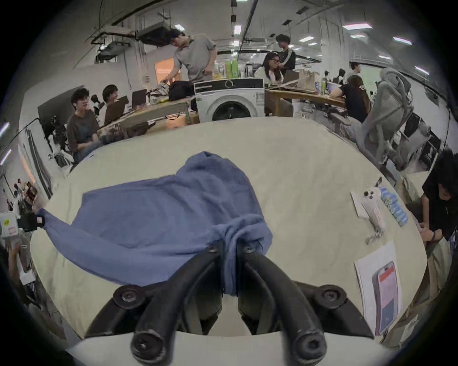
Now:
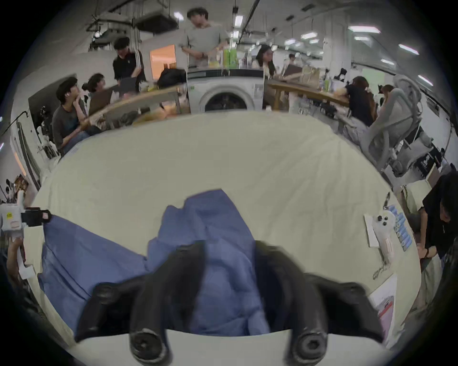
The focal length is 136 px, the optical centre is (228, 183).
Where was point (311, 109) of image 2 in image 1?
[313, 112]
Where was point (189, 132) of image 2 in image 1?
[201, 137]
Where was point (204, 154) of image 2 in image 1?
[215, 153]
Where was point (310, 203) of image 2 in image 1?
[300, 183]
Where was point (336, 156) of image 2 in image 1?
[328, 149]
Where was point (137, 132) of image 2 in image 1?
[154, 139]
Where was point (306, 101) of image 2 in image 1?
[308, 106]
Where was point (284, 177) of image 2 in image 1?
[279, 166]
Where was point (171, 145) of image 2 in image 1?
[187, 148]
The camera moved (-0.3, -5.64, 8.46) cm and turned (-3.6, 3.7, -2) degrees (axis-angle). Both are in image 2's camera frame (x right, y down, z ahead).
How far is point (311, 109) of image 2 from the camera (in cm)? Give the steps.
Match in image 1: (313, 112)
Lens distortion: too large to triangulate
Depth ≈ 303.3 cm
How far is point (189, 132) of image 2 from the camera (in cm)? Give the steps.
Match in image 1: (201, 137)
Lens distortion: small
Without the rotation = (201, 137) rotated by (3.6, -3.7, 2) degrees = (193, 125)
Disparity in y = 125 − 132 = -7 px, too small to triangulate
Depth ≈ 50.2 cm
